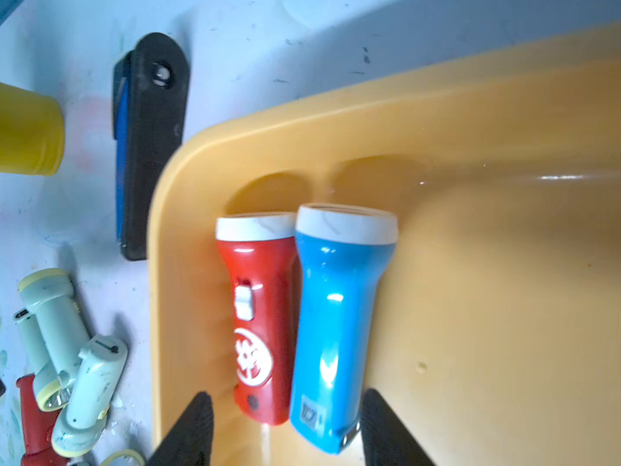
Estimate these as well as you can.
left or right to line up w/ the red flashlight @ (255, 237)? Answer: Left
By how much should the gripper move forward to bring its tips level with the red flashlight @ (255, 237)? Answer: Approx. 71 mm
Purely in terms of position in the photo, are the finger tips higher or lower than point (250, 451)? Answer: Higher
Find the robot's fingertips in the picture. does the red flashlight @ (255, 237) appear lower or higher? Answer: Higher
